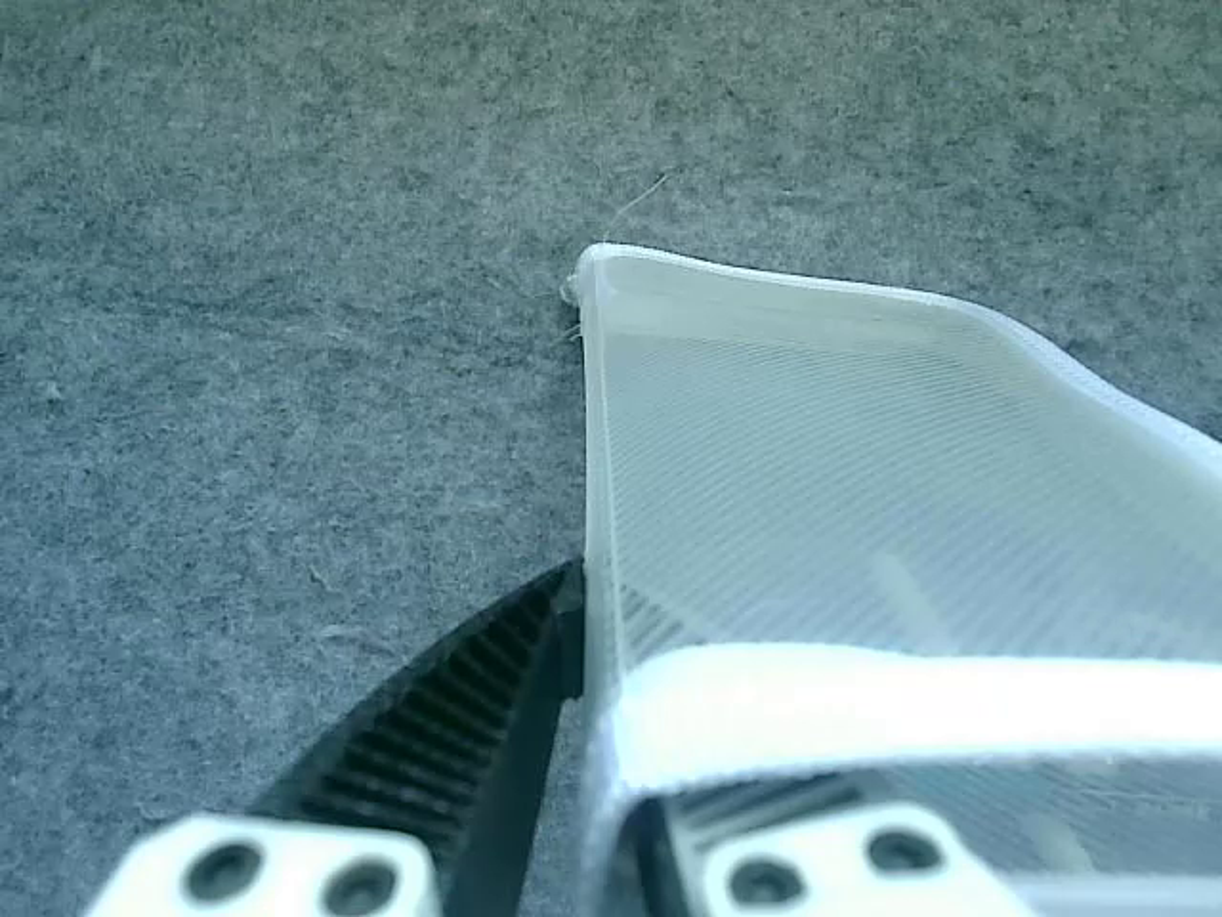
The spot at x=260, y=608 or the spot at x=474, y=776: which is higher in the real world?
the spot at x=474, y=776

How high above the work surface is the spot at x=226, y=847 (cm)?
about 18.9 cm

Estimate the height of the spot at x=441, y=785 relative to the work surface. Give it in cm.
about 17.5 cm

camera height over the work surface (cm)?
about 26.8 cm

